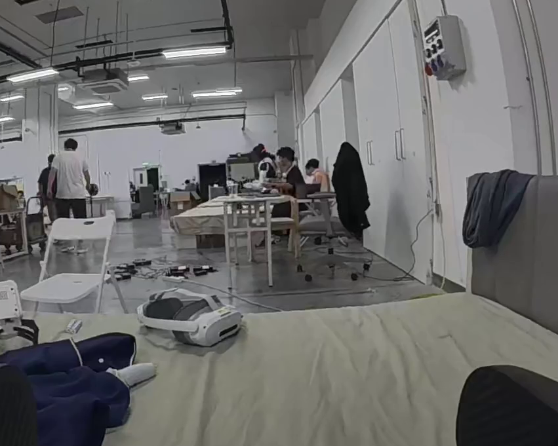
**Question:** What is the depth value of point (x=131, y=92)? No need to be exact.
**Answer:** Somewhere near 624 cm.

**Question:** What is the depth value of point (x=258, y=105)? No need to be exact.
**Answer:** Somewhere near 656 cm.

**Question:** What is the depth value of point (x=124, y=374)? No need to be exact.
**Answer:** Somewhere near 66 cm.

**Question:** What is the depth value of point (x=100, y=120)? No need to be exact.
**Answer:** Somewhere near 623 cm.

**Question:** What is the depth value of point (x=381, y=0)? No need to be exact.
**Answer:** Somewhere near 306 cm.

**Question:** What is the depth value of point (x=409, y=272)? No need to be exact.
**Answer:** Somewhere near 318 cm.

